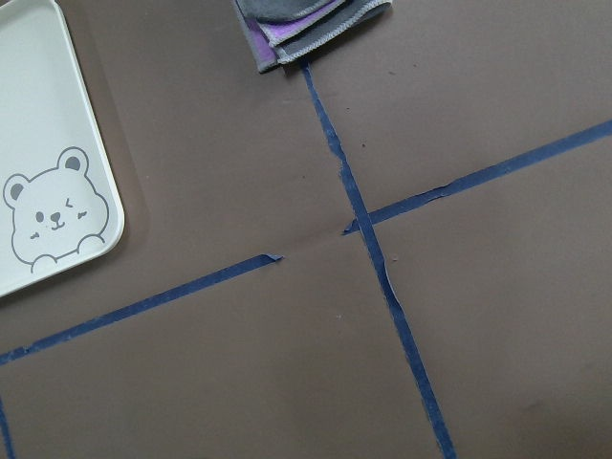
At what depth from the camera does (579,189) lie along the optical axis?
0.319 meters

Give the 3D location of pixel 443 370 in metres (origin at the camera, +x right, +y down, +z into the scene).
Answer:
(0.103, 0.108, 0.335)

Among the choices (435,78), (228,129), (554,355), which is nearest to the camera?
(554,355)

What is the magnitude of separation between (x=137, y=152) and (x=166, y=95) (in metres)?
0.059

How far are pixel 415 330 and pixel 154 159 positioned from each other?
269 mm

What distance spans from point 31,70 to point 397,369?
44.1cm

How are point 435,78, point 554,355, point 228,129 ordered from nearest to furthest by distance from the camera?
1. point 554,355
2. point 435,78
3. point 228,129

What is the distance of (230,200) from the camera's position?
38.0 centimetres

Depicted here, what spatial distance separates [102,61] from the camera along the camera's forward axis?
415 mm

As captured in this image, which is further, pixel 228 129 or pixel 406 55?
pixel 228 129

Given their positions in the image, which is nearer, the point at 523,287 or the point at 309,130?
the point at 523,287

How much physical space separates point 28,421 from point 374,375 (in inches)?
13.14

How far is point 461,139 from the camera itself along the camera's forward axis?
339mm

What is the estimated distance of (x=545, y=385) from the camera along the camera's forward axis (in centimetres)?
31.9

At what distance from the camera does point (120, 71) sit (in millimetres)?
410

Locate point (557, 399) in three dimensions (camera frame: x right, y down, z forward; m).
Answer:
(0.180, 0.123, 0.317)

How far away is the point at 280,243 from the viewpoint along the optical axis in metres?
0.369

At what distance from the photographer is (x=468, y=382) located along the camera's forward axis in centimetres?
33.1

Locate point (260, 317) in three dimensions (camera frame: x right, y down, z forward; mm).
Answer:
(-39, 75, 370)

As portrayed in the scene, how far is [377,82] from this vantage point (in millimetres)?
355

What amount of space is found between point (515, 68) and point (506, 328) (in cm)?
19.5

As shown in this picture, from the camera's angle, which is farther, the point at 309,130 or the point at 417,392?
the point at 309,130

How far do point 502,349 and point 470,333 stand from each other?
0.025 meters
